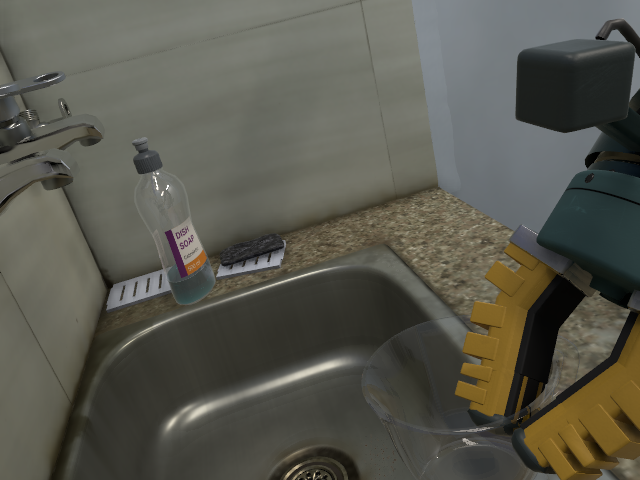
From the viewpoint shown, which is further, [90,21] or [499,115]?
[499,115]

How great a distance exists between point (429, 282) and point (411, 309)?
0.131 ft

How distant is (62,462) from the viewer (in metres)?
0.48

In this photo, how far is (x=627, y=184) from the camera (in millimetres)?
185

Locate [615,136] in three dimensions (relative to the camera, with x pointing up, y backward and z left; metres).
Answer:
(0.035, -0.178, -0.099)

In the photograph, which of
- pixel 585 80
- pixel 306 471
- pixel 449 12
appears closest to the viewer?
pixel 585 80

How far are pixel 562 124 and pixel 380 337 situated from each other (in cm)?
58.8

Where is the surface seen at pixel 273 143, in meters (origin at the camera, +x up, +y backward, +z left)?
(0.146, -0.803, 0.071)

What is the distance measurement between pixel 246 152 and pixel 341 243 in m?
0.20

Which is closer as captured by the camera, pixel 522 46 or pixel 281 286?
pixel 281 286

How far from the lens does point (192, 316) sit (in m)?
0.69

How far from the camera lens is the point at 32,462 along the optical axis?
44.6cm

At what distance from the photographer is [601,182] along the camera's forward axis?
193 millimetres

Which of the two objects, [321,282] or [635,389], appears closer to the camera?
[635,389]

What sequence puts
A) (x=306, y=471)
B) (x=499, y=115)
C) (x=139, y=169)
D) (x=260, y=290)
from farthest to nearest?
(x=499, y=115), (x=260, y=290), (x=139, y=169), (x=306, y=471)

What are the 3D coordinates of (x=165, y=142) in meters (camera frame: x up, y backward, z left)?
(0.141, -0.766, 0.224)

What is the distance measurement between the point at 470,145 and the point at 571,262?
2.361ft

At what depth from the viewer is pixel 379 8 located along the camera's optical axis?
30.34 inches

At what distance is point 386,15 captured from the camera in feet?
2.55

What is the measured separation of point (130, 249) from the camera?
808 mm

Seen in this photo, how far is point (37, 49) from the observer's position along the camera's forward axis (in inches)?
27.08

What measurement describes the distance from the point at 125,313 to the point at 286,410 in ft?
0.85

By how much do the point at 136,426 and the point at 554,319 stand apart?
0.56 metres
